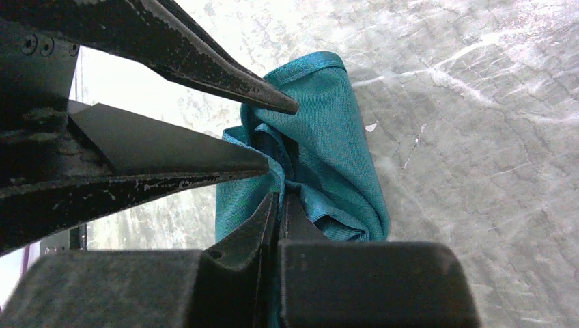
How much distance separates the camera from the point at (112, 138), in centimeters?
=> 8.7 cm
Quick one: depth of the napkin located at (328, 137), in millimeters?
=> 131 mm
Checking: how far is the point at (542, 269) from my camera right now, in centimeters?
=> 9.8 cm
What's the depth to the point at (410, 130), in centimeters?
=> 12.9 cm
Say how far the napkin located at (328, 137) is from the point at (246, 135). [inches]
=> 1.9 in
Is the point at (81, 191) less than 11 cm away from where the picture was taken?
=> yep
